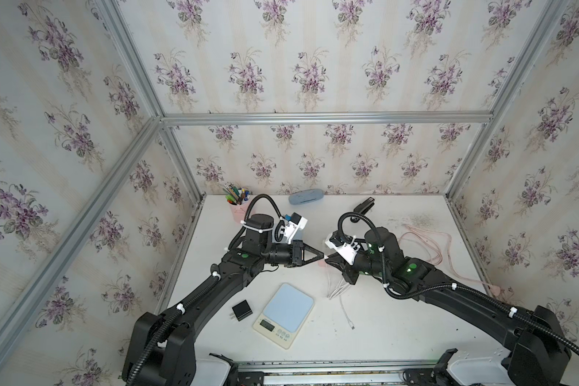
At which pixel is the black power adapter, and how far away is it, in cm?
(242, 310), 85.8 cm
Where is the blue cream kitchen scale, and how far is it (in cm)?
(281, 321), 83.5 cm
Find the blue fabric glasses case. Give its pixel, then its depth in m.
(310, 195), 1.190 m
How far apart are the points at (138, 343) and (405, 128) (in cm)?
103.1
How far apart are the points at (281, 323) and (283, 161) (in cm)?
64.5
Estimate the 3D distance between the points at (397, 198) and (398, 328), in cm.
59.8
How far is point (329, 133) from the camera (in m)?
1.046
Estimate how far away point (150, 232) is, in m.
0.925
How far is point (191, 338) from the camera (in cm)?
44.5
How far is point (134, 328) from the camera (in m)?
0.421
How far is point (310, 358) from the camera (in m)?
0.790
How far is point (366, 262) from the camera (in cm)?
65.5
